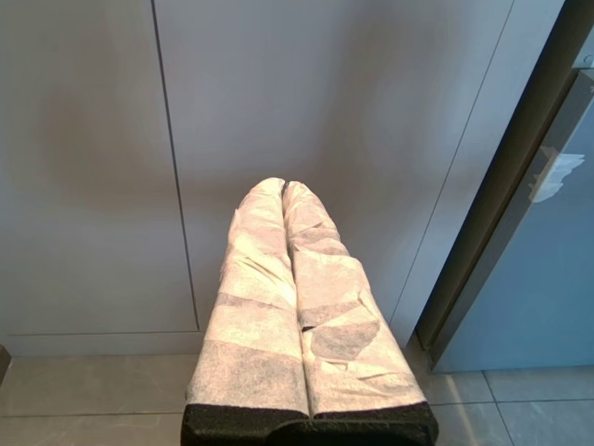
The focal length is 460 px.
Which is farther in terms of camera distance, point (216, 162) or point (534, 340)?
point (534, 340)

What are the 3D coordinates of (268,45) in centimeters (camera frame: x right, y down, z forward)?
(-4.1, -23.7, 62.3)

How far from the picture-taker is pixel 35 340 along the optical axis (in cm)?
102.0

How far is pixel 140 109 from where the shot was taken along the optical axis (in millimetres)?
657

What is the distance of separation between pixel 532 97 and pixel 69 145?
712mm

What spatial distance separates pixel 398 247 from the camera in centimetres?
95.7

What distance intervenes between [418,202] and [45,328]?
2.736 ft

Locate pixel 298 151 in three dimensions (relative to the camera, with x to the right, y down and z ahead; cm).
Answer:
(-0.3, -11.5, 75.5)

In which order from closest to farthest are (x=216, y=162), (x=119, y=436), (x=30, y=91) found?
(x=30, y=91), (x=216, y=162), (x=119, y=436)

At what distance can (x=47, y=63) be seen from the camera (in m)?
0.587

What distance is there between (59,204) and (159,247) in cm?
19.4

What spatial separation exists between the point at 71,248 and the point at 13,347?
1.293 feet

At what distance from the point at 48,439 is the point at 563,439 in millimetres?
1139

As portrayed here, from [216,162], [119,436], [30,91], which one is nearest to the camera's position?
[30,91]

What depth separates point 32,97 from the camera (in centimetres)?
61.4

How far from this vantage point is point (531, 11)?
65.4 centimetres

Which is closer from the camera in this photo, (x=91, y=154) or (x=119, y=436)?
(x=91, y=154)

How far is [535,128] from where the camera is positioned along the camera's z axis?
766mm

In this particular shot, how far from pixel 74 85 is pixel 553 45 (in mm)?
677

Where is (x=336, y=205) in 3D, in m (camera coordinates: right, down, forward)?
(0.064, -0.032, 0.843)

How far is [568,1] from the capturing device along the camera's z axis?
68.4cm

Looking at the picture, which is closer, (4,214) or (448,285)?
(4,214)

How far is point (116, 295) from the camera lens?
0.946m
